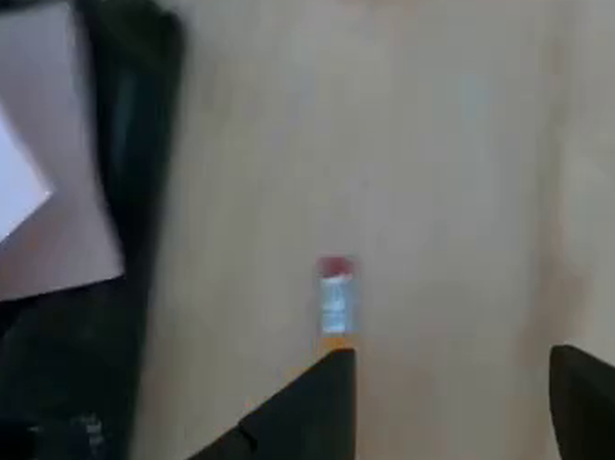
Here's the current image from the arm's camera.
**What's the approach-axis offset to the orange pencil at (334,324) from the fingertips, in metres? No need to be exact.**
0.04

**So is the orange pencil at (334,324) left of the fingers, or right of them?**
left

